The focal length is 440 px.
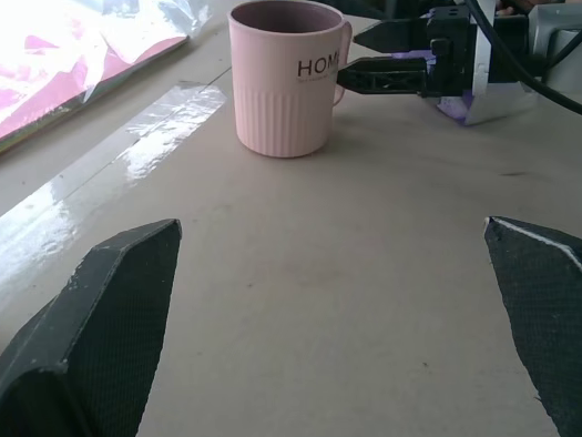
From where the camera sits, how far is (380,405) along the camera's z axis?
202 mm

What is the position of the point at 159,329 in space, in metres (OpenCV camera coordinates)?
(-0.026, 0.022, 0.086)

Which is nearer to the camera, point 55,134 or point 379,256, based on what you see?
point 379,256

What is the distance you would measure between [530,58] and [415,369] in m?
0.241

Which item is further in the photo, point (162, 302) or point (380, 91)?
point (380, 91)

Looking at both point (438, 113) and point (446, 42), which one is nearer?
point (446, 42)

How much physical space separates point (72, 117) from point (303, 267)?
0.876ft

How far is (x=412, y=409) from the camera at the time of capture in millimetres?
201

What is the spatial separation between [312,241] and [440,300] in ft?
0.277

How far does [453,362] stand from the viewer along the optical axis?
0.723ft

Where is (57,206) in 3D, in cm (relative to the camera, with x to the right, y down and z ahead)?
(-15.7, -0.8, 29.4)

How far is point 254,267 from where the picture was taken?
0.858ft

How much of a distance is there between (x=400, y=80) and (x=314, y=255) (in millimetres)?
170

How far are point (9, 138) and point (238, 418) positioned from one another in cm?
29.1

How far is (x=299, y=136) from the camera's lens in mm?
340

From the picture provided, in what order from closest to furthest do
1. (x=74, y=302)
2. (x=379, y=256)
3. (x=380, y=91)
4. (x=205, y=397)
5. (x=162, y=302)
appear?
(x=74, y=302)
(x=162, y=302)
(x=205, y=397)
(x=379, y=256)
(x=380, y=91)

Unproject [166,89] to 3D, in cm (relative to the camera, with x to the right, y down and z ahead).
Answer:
(-12.3, -12.8, 43.2)

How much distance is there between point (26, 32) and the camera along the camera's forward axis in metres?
0.442

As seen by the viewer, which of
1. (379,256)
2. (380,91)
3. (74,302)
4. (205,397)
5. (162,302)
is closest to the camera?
(74,302)

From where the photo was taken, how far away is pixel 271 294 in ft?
0.811

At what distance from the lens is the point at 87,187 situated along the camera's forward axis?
12.24 inches

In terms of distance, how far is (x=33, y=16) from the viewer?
0.465 m

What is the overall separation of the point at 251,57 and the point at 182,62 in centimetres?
21.2
